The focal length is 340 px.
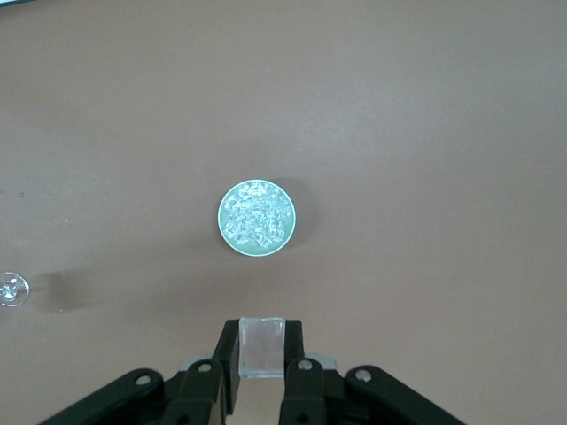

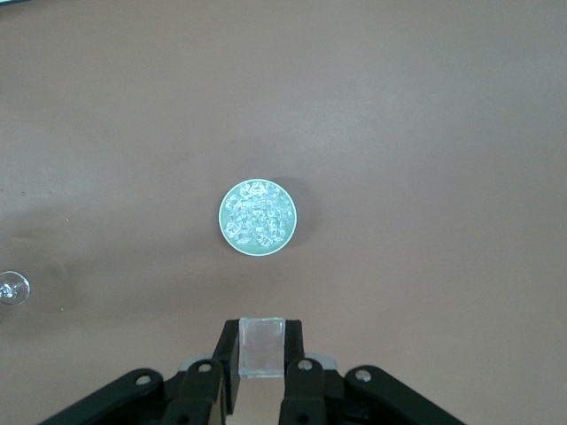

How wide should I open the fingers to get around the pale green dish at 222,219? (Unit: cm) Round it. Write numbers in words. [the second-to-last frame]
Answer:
fourteen centimetres
